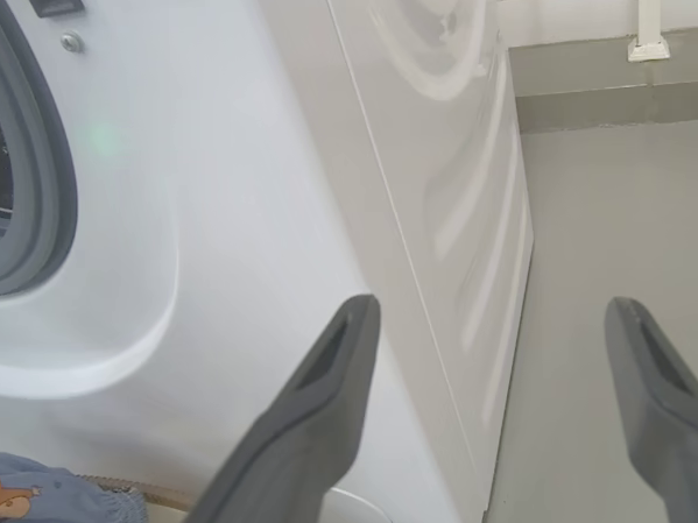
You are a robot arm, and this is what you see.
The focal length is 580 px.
Question: What's the camera's distance to the spot at pixel <395, 260>, in centimeters? Round it. Don't use digits.
Answer: Twenty-nine centimetres

Question: What's the camera's distance to the spot at pixel <337, 388>, in centimeters? Round it. Don't use digits.
Answer: Eight centimetres

Question: What's the camera's distance to the spot at pixel <442, 129>, in centimeters? Round it. Don't use digits.
Answer: Thirty-six centimetres

Question: What's the camera's distance to the spot at pixel <246, 331>, in centimeters? Round it. Don't use digits.
Answer: Thirty-one centimetres

Question: What's the camera's distance to the spot at pixel <180, 418>, in centimeters? Round it. Don't use digits.
Answer: Forty centimetres

Question: What's the camera's distance to the spot at pixel <196, 350>, in centimeters? Round it. Don't use digits.
Answer: Thirty-four centimetres

Question: How far from the camera would you say the spot at pixel <536, 58> is, in centimeters? Round it. Don't use digits.
Answer: Ninety-five centimetres

Question: Q: distance between the spot at pixel <442, 129> and the spot at pixel <196, 350>, in centimeters? Round it. Don't use digits.
Answer: Nineteen centimetres

